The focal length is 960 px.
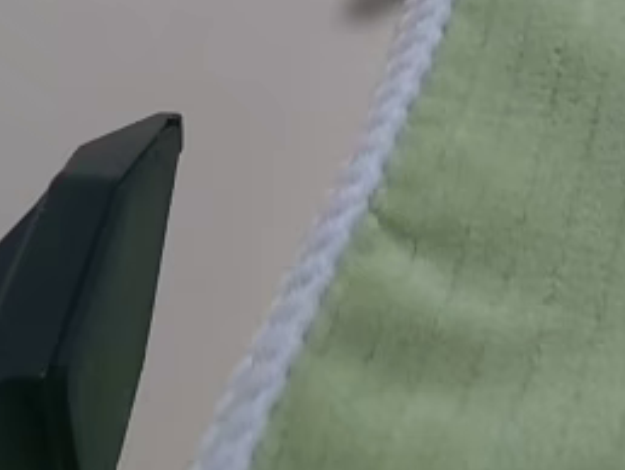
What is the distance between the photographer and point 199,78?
262 mm

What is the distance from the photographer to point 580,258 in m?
0.217

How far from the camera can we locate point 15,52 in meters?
0.270

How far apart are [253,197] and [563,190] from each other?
7.7 cm

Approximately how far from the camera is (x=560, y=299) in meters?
0.213

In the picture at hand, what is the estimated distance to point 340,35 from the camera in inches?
10.41

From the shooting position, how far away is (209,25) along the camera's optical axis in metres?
0.269

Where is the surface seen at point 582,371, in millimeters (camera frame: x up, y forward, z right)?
(-29, 206, 58)

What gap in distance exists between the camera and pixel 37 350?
83mm

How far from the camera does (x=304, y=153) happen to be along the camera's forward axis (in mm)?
249

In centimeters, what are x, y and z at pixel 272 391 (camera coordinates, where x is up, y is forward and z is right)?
(-3.5, 22.1, -0.9)

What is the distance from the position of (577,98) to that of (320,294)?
0.081 metres

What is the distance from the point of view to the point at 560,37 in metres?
0.244

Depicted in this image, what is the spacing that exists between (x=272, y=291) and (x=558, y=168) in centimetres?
7.5

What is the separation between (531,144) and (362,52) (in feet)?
0.190

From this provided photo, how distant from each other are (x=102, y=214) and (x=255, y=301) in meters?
0.136

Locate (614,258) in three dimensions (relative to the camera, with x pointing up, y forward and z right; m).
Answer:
(-0.005, 0.215, 0.068)
